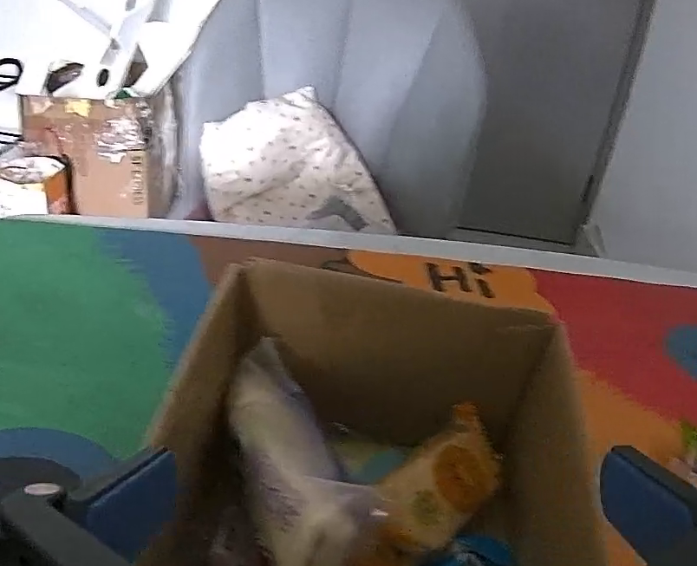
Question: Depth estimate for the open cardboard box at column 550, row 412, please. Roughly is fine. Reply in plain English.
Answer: I'd estimate 272 millimetres.

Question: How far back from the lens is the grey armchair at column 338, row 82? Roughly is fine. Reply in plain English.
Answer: Approximately 1029 millimetres.

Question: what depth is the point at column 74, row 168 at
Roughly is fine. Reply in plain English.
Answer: Around 1687 millimetres.

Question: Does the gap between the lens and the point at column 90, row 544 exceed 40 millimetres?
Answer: yes

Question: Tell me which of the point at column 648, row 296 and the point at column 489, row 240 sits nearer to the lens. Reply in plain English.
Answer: That would be the point at column 648, row 296.

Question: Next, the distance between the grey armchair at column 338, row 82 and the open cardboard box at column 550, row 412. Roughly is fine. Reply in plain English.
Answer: The distance is about 857 millimetres.

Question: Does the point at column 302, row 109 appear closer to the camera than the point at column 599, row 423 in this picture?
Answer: no

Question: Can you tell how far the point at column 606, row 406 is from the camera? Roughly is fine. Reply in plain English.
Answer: I'd say 400 millimetres.

